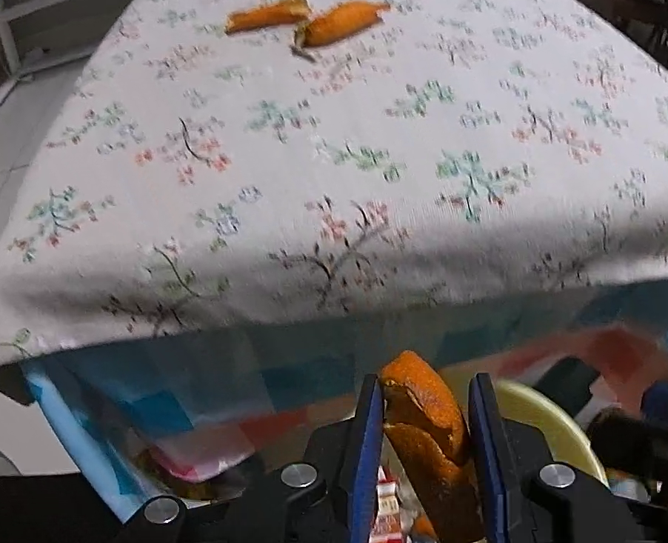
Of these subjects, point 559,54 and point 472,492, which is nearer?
point 472,492

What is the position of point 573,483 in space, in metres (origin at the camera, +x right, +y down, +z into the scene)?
(0.041, 0.038, 0.067)

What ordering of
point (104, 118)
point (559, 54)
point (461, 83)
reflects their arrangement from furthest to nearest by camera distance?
point (559, 54)
point (461, 83)
point (104, 118)

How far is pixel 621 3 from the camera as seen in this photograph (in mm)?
959

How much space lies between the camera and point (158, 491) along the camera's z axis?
1.061 feet

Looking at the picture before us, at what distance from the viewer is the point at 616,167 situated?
20.7cm

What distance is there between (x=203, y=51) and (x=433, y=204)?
0.21 metres

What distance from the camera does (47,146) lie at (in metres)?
0.22

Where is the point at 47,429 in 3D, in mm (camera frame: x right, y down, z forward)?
(-438, 225, 552)

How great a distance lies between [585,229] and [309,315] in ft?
0.45

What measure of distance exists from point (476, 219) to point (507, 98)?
116mm

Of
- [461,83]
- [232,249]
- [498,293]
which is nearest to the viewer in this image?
[232,249]

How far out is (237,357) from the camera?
0.23 meters

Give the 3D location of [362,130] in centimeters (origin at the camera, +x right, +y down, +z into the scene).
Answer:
(1.3, -7.1, 22.5)

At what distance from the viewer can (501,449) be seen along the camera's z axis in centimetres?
8.2

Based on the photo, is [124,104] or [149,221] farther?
[124,104]

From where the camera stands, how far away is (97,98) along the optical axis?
25.5cm

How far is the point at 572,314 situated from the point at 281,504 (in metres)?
0.28

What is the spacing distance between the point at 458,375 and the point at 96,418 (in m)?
0.26

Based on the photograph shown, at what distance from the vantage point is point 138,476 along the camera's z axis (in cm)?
29.7

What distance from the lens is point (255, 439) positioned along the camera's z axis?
1.155 ft

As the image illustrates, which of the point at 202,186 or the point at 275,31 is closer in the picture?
the point at 202,186

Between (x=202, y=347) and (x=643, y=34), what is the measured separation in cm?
158.6
